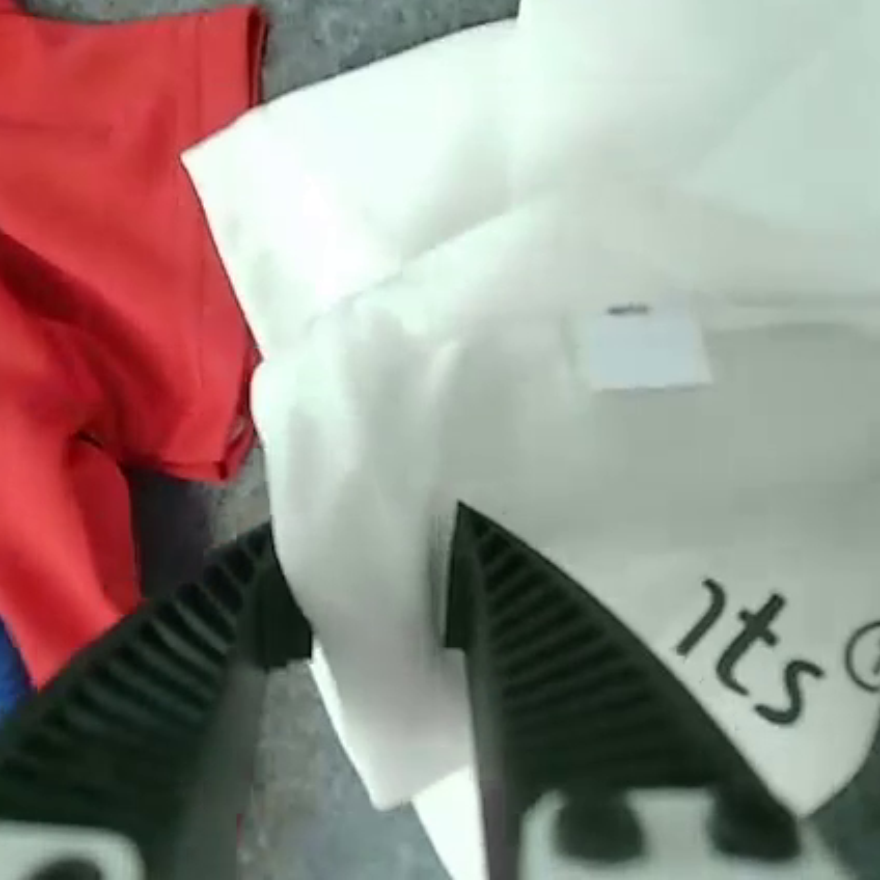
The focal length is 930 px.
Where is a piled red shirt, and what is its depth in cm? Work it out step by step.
Position in the image: (90, 351)
Edges: (29, 669), (46, 21)
Size in pixels = √((46 − 29)² + (669 − 21)²) = 648 px
Physical size ≈ 14.0 cm
Depth = focal length × physical size ÷ size in pixels = 930 × 14.0 ÷ 648 = 20.1 cm
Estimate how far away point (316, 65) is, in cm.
19.9
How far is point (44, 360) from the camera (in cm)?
19.4
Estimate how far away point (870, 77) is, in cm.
15.7
